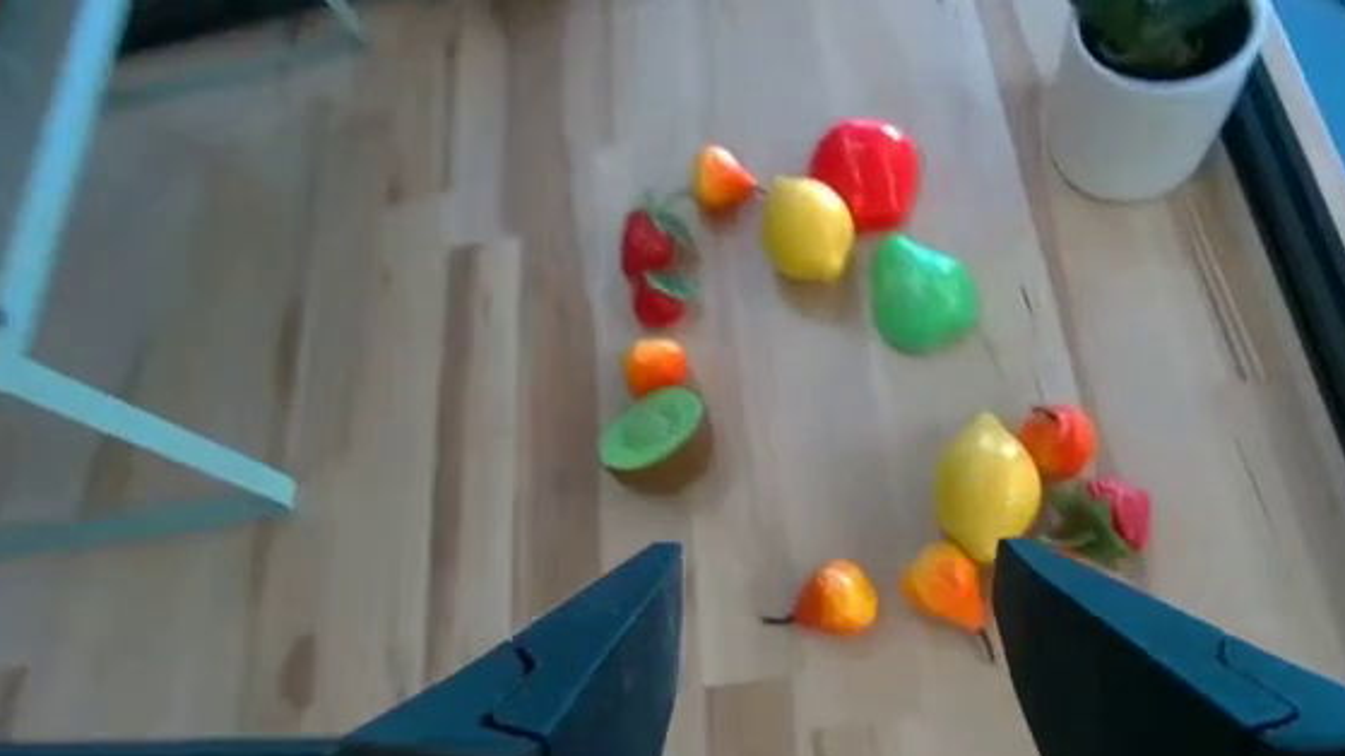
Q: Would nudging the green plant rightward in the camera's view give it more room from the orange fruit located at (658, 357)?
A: yes
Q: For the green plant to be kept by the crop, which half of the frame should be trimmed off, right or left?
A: left
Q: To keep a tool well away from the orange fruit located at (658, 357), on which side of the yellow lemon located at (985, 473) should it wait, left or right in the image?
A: right
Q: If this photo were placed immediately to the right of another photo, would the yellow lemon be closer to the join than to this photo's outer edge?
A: no
